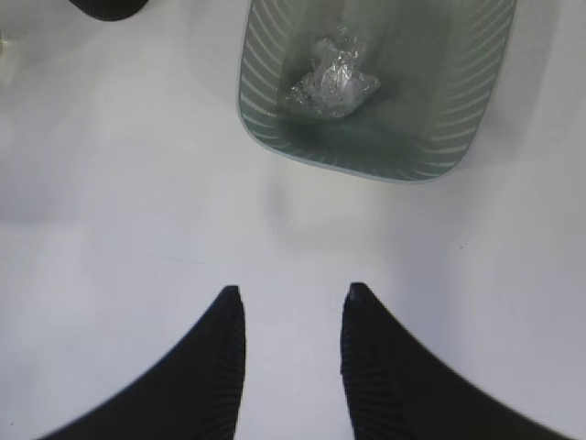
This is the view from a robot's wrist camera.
If I'm looking through this camera, how far away is the green basket at pixel (366, 137)? In cm, please.
36 centimetres.
Is the crumpled plastic sheet at pixel (331, 82) or is the spot at (189, 106) the farther one from the camera?
The spot at (189, 106).
i need the depth for the spot at (353, 345)
In cm, please.
10 centimetres.
Range to the spot at (82, 409)? In cm, please.
38 centimetres.
If you measured straight from the spot at (189, 106) to the green basket at pixel (366, 137) with a ruler, what would you get? In cm, please.
15 centimetres.
